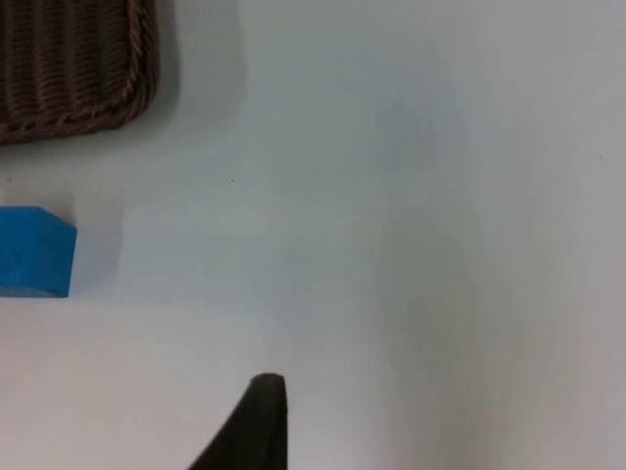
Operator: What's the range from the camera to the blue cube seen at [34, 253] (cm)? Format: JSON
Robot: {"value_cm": 35.4}
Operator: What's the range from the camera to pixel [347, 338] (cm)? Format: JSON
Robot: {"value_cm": 37.0}
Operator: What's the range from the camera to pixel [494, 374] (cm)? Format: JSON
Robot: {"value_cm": 35.7}
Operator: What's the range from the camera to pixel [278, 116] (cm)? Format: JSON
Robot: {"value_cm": 41.4}
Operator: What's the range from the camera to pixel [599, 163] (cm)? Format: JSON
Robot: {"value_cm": 38.4}
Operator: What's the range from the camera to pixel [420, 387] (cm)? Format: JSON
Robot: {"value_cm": 35.9}
